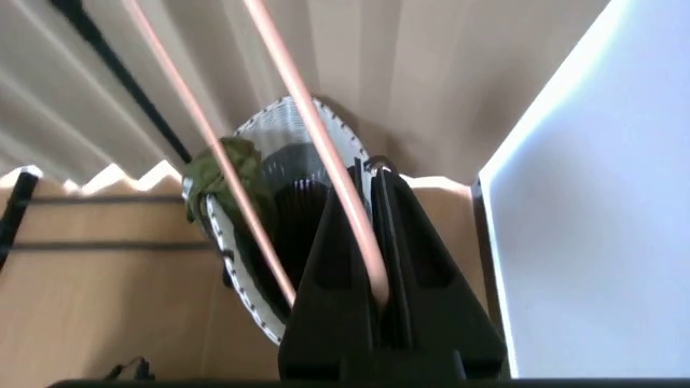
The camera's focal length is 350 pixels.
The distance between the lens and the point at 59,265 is 108 cm.
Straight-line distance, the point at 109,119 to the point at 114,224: 36 cm.
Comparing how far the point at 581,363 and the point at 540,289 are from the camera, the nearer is the point at 581,363.
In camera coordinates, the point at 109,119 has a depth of 95 cm.
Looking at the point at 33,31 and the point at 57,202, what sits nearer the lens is the point at 33,31.
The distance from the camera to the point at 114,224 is 112 cm.
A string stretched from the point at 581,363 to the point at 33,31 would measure 126 cm.
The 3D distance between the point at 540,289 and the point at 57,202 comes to 144 cm.
